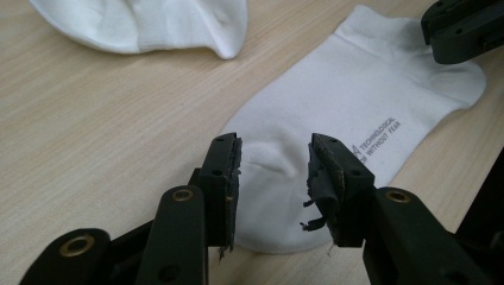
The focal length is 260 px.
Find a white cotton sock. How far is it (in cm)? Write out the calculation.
Pixel: (118, 26)
Opposite edges: (57, 29), (245, 29)
Span in pixels = 245 - 57 = 188 px
Physical span ≈ 9.6 cm
Distance = focal length × physical span / span in pixels = 260 × 9.6 / 188 = 13.3 cm
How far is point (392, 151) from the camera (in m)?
0.141
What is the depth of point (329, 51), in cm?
16.5
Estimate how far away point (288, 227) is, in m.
0.117
